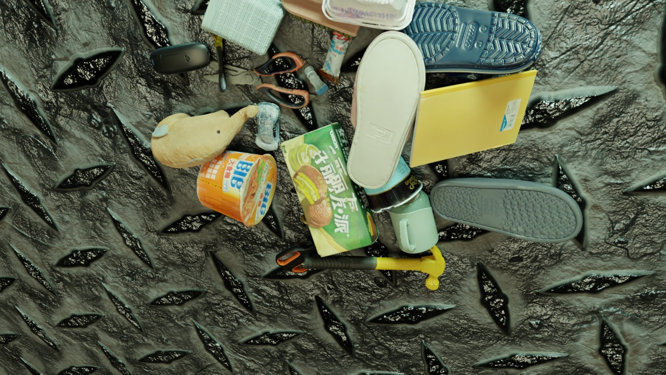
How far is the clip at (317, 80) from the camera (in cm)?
86.7
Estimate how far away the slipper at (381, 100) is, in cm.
78.6
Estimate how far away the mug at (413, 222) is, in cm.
93.2
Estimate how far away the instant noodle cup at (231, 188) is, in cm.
96.5
